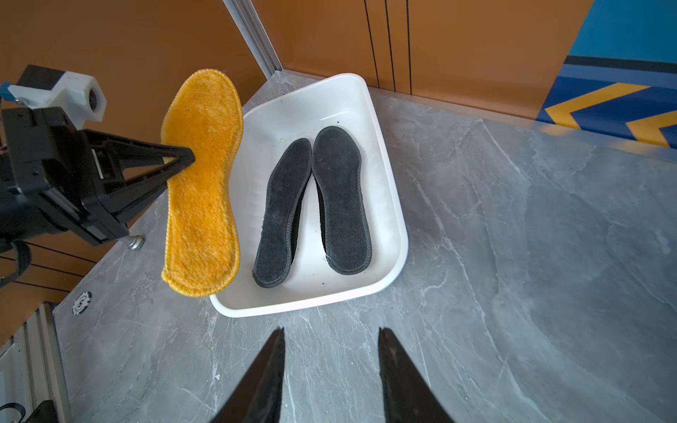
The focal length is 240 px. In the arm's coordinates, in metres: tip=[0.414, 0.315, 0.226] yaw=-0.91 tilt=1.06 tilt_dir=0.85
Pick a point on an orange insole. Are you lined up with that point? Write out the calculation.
Orange insole: at (202, 183)
Spot straight below the gripper: (389, 359)
Offset right in the picture ≈ -0.149 m
Offset up in the picture ≈ 0.135 m
Picture right, in the arm's axes = (cos(yaw), sin(yaw)) = (cos(-0.91), sin(-0.91)) = (0.614, -0.790)
Picture up, in the arm's axes = (-sin(yaw), cos(yaw)) = (0.790, 0.614)
Move = offset right * picture right + offset up * picture up = -0.149 * (0.614, -0.790) + 0.135 * (0.790, 0.614) = (0.015, 0.201) m
Goal = tip + move = (0.414, 0.315) + (0.015, 0.201) = (0.429, 0.516) m
Length of the move = sqrt(0.015^2 + 0.201^2) = 0.202 m
Lined up (within 0.02 m)? 0.202 >= 0.02, so no
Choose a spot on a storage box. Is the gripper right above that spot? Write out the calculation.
Storage box: at (399, 219)
Spot straight below the gripper: (389, 359)
Offset right in the picture ≈ 0.033 m
Offset up in the picture ≈ 0.121 m
Picture right, in the arm's axes = (cos(yaw), sin(yaw)) = (cos(-0.91), sin(-0.91)) = (0.614, -0.790)
Picture up, in the arm's axes = (-sin(yaw), cos(yaw)) = (0.790, 0.614)
Move = offset right * picture right + offset up * picture up = 0.033 * (0.614, -0.790) + 0.121 * (0.790, 0.614) = (0.116, 0.048) m
Goal = tip + move = (0.414, 0.315) + (0.116, 0.048) = (0.530, 0.363) m
Length of the move = sqrt(0.116^2 + 0.048^2) = 0.126 m
Lined up (within 0.02 m)? 0.126 >= 0.02, so no
